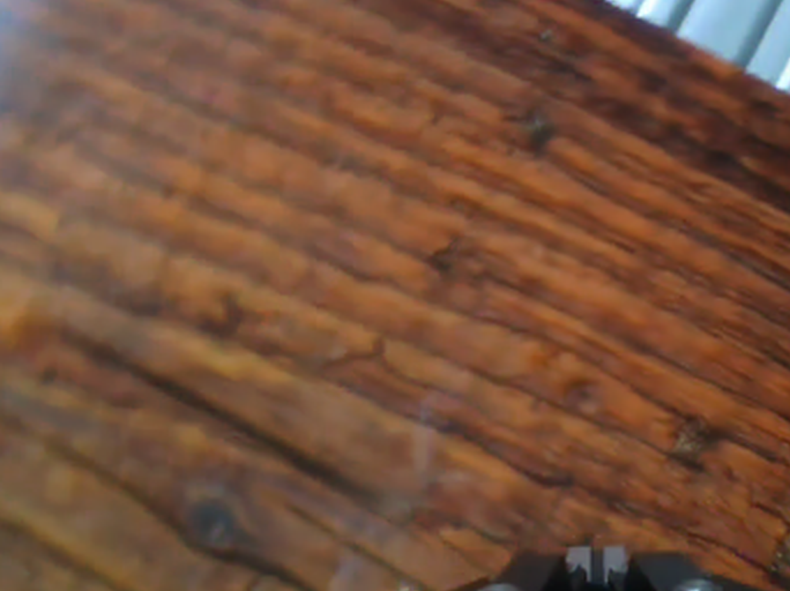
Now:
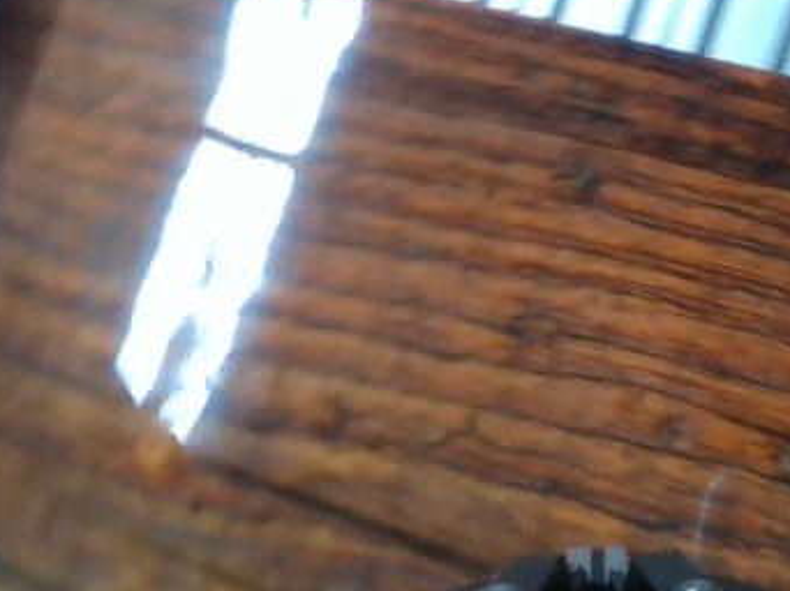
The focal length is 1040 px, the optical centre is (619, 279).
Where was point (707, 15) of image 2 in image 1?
out of view
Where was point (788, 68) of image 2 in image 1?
[751, 66]
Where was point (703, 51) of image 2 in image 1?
[673, 29]
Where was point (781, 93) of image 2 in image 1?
[740, 89]
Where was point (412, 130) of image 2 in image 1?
[365, 33]
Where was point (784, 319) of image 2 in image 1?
[704, 306]
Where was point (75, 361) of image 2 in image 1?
out of view
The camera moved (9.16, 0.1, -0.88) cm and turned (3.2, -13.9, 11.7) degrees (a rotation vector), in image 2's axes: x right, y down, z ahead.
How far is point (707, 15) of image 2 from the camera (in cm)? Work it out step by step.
Same point in image 1: out of view, so can't triangulate
Depth by eye ≈ 52.9 cm
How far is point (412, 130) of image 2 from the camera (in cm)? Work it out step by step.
Same point in image 1: (365, 33)
Lens distortion: small
With the camera's turn undone = (365, 33) rotated by (-3.2, 13.9, -11.7) degrees = (585, 129)
Disparity in x = 585 - 412 = 173 px
Pixels from centre = 585 - 619 = -34 px
Depth = (focal length · move right - pixels from centre · move ahead) / disparity = (1040 · 9.16 - (-34) · (-0.88)) / 173 = (9526.4 - 29.92) / 173 = 9496.48 / 173 = 54.9 cm
